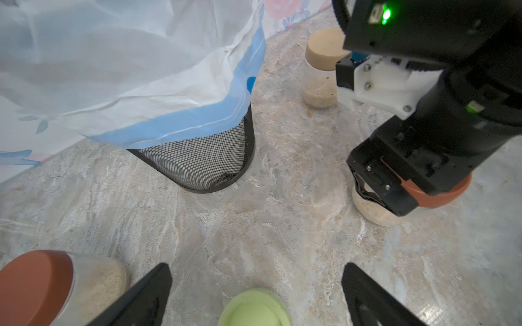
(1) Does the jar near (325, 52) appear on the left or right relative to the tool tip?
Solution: Right, no doubt.
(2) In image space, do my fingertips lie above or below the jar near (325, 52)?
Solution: In the image, the fingertips are below the jar near (325, 52).
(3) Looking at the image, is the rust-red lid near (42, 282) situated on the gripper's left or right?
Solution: Left, that's it.
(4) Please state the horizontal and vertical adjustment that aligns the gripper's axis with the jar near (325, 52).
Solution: Shift 11.3 centimeters right and 10.9 centimeters up.
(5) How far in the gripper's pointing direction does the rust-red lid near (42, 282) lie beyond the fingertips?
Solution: Roughly 5.7 centimeters ahead of the tips.
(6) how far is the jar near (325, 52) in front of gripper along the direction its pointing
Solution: About 28.8 centimeters along the axis.
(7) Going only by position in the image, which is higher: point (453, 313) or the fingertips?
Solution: The fingertips are higher in the image.
